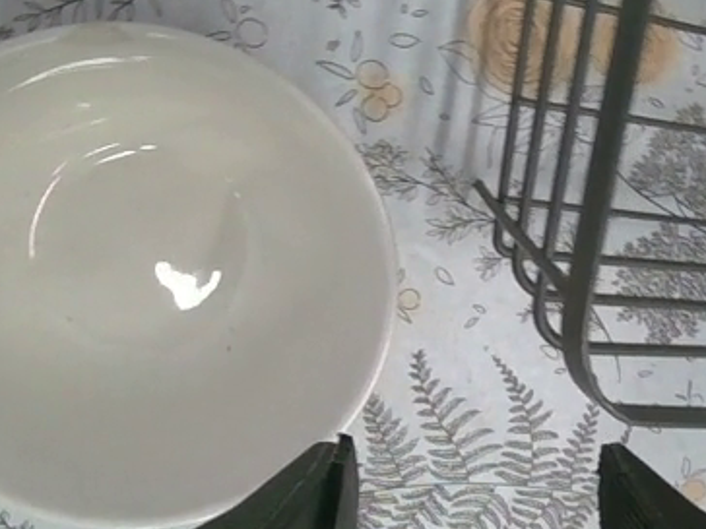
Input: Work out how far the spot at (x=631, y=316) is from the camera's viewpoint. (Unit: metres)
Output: 0.302 metres
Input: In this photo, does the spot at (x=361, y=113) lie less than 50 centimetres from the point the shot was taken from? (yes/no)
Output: Yes
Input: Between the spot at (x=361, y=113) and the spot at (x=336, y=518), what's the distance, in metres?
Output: 0.162 metres
